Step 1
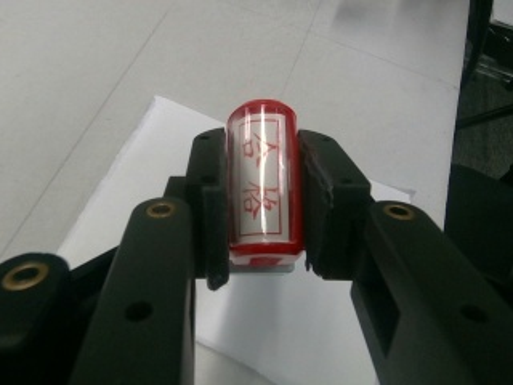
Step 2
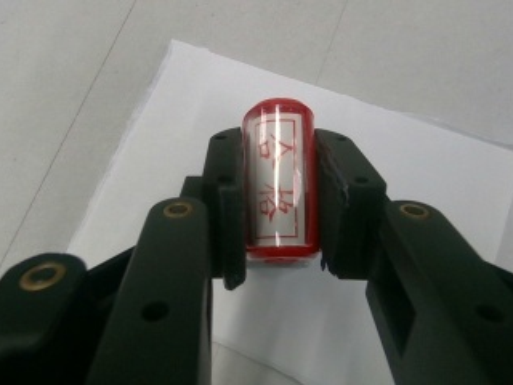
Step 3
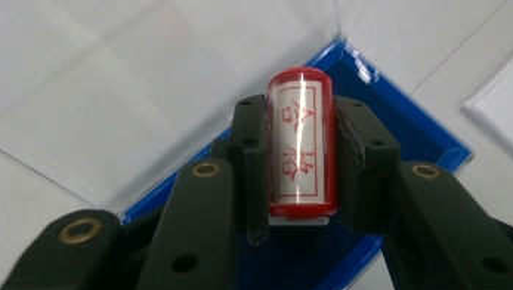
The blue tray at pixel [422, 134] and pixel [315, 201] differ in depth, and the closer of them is pixel [315, 201].
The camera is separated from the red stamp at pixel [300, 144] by 4 inches.
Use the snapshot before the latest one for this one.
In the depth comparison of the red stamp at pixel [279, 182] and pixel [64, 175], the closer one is the red stamp at pixel [279, 182].
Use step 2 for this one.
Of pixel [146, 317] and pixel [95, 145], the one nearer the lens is pixel [146, 317].
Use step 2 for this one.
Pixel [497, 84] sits 6 inches from the camera.
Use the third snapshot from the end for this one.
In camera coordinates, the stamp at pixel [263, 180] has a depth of 4 inches.
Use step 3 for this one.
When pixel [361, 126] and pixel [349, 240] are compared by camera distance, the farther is pixel [349, 240].
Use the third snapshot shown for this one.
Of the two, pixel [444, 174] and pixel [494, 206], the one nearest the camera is pixel [444, 174].
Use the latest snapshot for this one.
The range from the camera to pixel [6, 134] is 7 inches.
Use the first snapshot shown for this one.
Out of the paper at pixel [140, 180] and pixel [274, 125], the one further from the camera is the paper at pixel [140, 180].
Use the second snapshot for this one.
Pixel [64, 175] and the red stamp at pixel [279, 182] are 4 inches apart.
